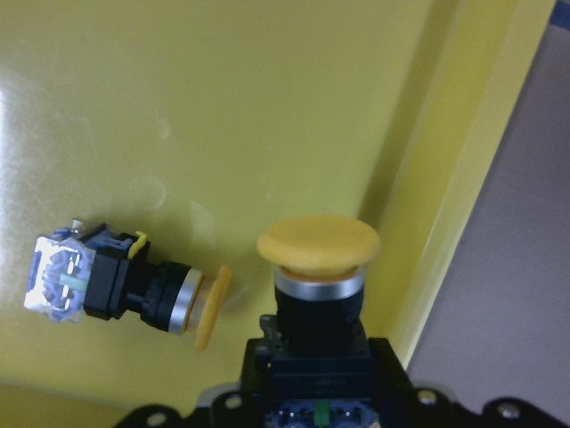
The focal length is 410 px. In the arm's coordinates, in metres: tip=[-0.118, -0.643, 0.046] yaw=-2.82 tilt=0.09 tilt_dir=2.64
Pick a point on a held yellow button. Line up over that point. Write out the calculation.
Held yellow button: at (320, 267)
Going straight down, the gripper lands at: (317, 363)
Error right in the picture ≈ -0.001 m
Error up in the picture ≈ 0.044 m
Picture right, in the arm's axes = (cos(yaw), sin(yaw)) = (cos(-2.82), sin(-2.82)) = (-0.949, -0.316)
Picture up, in the arm's axes = (-sin(yaw), cos(yaw)) = (0.316, -0.949)
Move = error right × picture right + error up × picture up = -0.001 × (-0.949, -0.316) + 0.044 × (0.316, -0.949) = (0.015, -0.041) m
New position = tip + move = (-0.118, -0.643) + (0.015, -0.041) = (-0.103, -0.684) m
Distance to move = √(0.015² + (-0.041)²) = 0.044 m
Lined up to begin with (within 0.02 m)? 0.044 ≥ 0.02, so no
